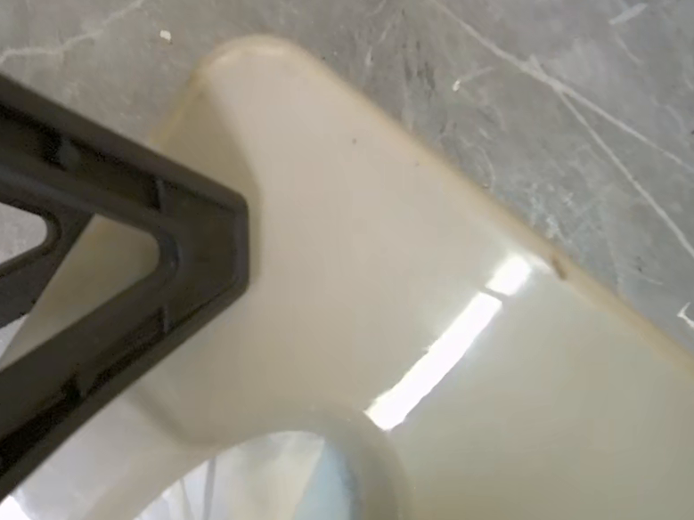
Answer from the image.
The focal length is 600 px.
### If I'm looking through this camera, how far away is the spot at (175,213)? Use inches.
3.3 in

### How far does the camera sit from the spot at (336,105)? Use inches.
4.0 in

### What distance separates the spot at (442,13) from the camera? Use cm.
19.6 cm

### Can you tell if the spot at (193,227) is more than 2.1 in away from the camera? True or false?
True

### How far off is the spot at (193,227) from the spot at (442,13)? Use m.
0.136 m

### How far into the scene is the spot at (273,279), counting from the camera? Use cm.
10.3 cm

